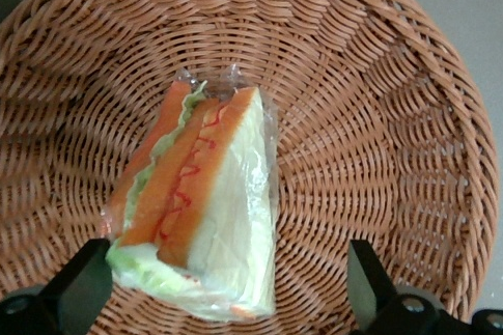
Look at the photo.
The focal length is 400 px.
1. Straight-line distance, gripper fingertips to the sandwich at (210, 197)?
Close to 0.027 meters.
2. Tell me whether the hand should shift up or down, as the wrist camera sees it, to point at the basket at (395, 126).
I'd say up.
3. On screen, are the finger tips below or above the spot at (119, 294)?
In the picture, the finger tips are above the spot at (119, 294).
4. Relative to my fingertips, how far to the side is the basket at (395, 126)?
Approximately 0.094 meters to the right.
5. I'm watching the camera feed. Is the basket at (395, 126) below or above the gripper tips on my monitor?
In the 2D image, the basket at (395, 126) is above the gripper tips.
